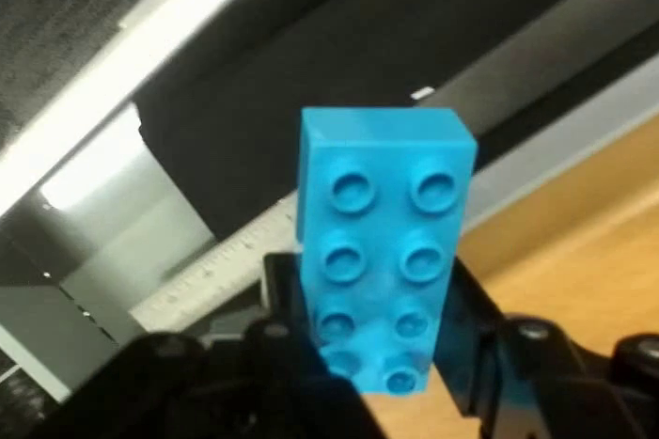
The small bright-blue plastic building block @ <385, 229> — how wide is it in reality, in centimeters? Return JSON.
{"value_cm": 3.4}
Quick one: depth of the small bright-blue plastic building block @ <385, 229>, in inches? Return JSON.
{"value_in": 5.7}
